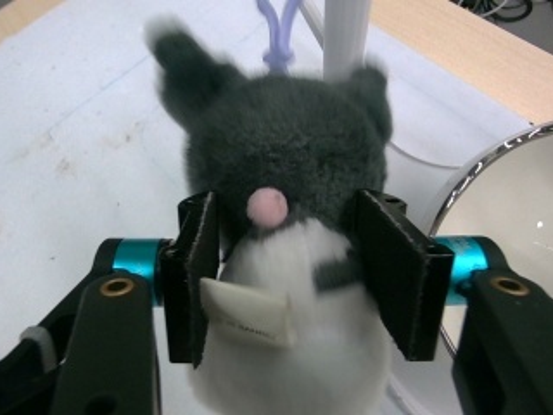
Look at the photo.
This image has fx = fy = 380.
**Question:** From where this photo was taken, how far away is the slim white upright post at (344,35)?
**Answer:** 7.1 inches

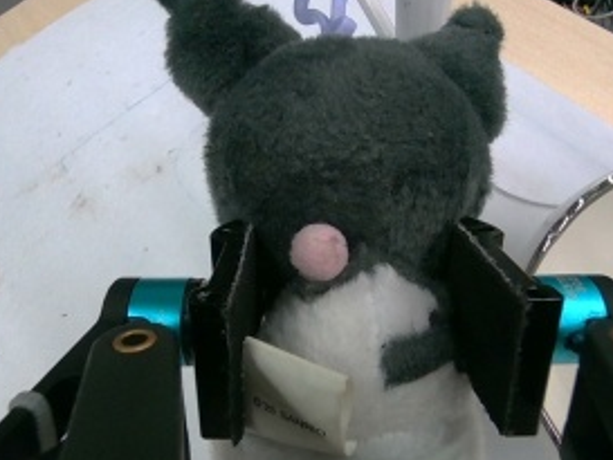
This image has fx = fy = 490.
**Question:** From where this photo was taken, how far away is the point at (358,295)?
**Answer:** 3.2 inches

